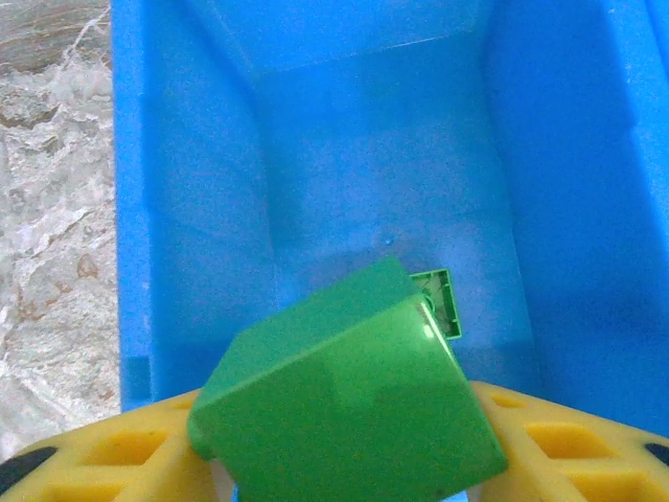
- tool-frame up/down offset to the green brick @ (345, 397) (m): up by 0.024
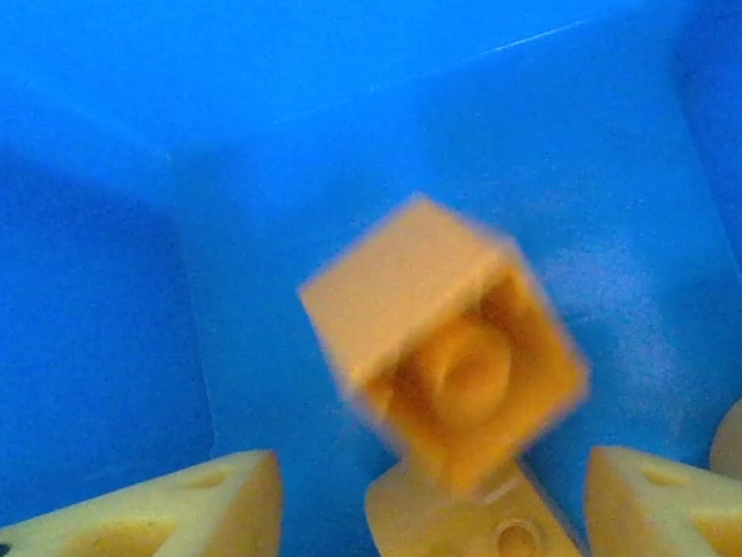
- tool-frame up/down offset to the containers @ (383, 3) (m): up by 0.064
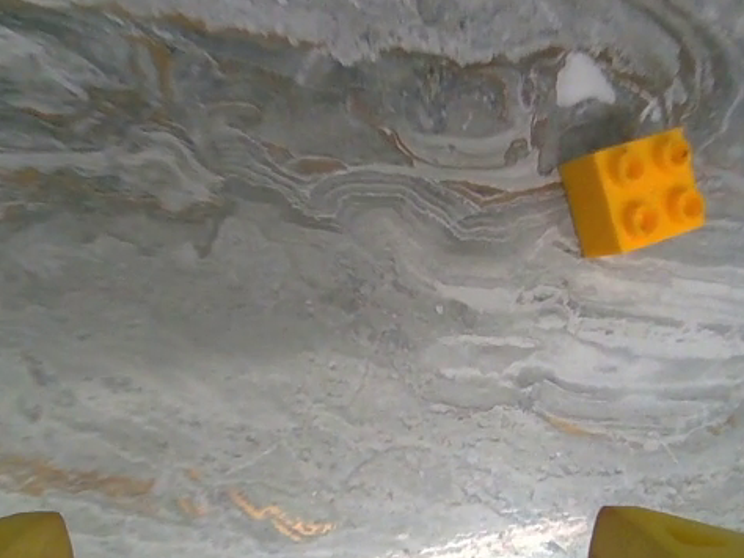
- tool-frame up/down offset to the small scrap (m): up by 0.054
